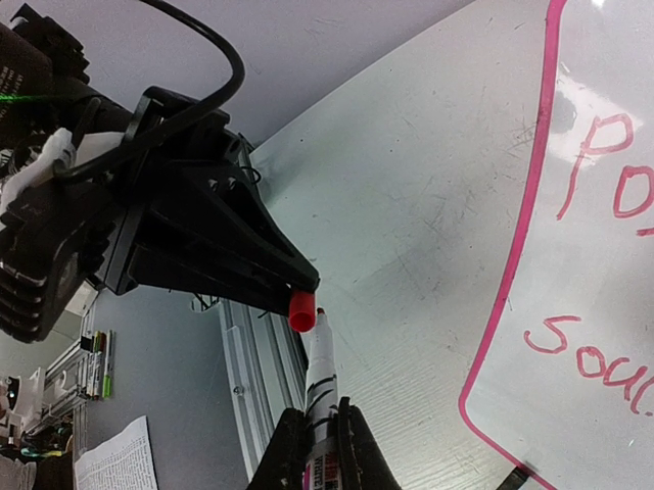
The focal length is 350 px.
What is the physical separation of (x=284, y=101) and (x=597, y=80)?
587 mm

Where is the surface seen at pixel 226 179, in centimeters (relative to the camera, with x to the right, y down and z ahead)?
(-4.4, -3.1, 16.1)

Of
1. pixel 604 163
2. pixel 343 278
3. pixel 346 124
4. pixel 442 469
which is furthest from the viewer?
pixel 346 124

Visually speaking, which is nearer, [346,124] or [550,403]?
[550,403]

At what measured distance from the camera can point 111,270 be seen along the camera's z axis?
0.141 meters

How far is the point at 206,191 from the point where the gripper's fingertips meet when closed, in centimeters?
9.7

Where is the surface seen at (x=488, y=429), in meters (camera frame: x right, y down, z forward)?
(0.116, 0.127, 0.201)

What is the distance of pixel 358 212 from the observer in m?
0.422

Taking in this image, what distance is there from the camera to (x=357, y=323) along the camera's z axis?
34.9 cm

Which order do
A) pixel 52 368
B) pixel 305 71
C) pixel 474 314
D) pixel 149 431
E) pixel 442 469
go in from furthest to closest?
1. pixel 52 368
2. pixel 305 71
3. pixel 149 431
4. pixel 474 314
5. pixel 442 469

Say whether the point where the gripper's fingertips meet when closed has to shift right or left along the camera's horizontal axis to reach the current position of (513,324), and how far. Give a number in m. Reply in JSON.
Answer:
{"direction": "right", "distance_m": 0.099}

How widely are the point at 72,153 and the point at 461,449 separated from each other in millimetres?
310

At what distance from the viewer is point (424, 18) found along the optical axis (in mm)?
555

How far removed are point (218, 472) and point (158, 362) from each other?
213 millimetres

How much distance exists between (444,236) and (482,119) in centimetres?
16.9

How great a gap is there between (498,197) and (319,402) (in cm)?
31.0

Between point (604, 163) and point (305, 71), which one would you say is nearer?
point (604, 163)

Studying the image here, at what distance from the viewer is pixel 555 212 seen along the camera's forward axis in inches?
4.98

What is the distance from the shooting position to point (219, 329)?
17.42 inches

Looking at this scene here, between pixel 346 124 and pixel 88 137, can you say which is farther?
pixel 346 124

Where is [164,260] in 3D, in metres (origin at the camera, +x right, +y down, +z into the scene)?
(-0.067, 0.007, 0.141)

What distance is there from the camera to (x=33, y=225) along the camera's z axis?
0.064 meters

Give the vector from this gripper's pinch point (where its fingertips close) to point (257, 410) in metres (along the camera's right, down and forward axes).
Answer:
(-0.070, 0.127, 0.251)

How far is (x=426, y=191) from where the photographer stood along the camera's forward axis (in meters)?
0.382

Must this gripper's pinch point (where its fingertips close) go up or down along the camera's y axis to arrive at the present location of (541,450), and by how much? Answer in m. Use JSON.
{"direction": "down", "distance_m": 0.078}

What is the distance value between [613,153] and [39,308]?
0.186 m

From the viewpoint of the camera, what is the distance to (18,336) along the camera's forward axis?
2.58 inches
